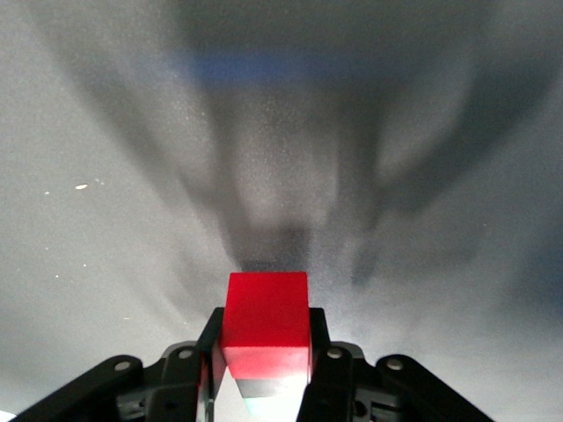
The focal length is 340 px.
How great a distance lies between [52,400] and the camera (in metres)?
0.096

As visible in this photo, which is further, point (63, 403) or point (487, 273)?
point (487, 273)

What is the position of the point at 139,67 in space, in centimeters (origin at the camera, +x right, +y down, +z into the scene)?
(-3.9, -3.9, 9.1)

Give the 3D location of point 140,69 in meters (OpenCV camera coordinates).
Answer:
(-0.039, -0.039, 0.091)

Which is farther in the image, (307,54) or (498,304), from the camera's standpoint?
(498,304)

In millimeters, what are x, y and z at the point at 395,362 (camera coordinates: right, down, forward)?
(36, 48, 109)

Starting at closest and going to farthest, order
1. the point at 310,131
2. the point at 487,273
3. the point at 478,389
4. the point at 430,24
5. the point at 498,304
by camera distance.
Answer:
the point at 430,24
the point at 310,131
the point at 487,273
the point at 498,304
the point at 478,389

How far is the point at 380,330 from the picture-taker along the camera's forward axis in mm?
220

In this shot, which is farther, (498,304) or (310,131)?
(498,304)

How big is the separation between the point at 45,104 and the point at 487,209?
0.159 metres

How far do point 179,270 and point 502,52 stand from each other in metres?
0.151

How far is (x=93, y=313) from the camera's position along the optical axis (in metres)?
0.200

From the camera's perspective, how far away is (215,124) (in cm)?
10.5

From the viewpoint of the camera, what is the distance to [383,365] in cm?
10.9

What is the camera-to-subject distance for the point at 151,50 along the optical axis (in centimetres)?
8.8

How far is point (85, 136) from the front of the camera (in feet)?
0.355

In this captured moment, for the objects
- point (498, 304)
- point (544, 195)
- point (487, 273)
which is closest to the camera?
point (544, 195)

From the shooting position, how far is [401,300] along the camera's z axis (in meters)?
0.191

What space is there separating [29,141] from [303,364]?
0.412 feet

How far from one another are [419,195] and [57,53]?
123 mm

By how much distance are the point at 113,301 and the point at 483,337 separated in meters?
0.238

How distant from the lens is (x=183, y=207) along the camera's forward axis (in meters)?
0.133

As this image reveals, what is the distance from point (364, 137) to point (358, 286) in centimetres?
9.5
